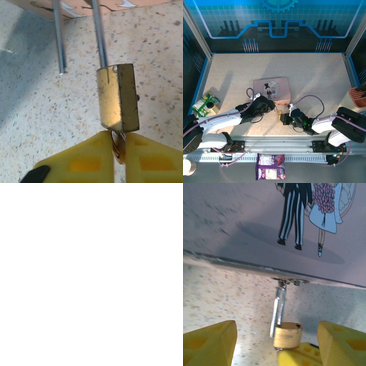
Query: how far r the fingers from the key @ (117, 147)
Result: 0.004m
